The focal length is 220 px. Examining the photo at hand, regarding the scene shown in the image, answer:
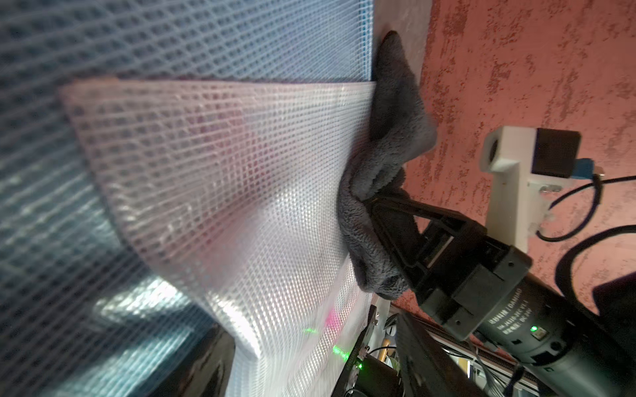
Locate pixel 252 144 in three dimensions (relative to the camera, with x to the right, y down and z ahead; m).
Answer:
(-0.025, -0.019, 0.087)

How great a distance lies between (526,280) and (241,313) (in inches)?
7.36

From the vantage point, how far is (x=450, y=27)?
0.355 m

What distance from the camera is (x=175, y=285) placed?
0.240 feet

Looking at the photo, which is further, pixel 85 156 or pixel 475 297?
pixel 475 297

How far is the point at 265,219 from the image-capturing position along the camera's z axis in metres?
0.106

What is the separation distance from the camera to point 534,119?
35.0cm

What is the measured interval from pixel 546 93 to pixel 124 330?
0.514 meters

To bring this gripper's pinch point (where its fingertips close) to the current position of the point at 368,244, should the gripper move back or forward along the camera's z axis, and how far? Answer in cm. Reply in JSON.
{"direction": "forward", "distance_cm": 7.8}

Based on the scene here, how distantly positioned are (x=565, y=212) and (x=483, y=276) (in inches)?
15.91

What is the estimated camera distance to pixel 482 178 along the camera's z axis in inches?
16.61

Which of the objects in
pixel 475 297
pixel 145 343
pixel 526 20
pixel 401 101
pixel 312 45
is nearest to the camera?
pixel 145 343

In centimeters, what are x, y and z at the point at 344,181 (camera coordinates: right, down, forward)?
(2.2, -1.1, 16.9)

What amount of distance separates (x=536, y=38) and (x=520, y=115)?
3.88 inches

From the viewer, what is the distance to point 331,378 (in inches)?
10.99

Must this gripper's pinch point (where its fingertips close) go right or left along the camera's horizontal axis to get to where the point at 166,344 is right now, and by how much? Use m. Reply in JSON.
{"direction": "left", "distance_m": 0.052}

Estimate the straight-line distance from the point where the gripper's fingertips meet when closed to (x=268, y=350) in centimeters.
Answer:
4.9

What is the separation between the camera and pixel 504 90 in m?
0.354

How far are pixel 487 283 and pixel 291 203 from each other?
0.127 metres

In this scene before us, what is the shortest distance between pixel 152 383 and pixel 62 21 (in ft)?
0.322

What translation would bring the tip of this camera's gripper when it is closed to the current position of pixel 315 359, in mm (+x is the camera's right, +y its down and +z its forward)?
(-1, 95, 118)

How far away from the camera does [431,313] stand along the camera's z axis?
151 mm

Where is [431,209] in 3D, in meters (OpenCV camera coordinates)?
(0.088, 0.009, 0.169)

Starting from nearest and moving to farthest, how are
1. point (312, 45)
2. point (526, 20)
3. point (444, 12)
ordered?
point (312, 45), point (526, 20), point (444, 12)

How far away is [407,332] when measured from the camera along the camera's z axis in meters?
0.083

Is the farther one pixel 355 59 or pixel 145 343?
pixel 355 59

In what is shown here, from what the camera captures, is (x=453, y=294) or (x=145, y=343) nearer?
(x=145, y=343)
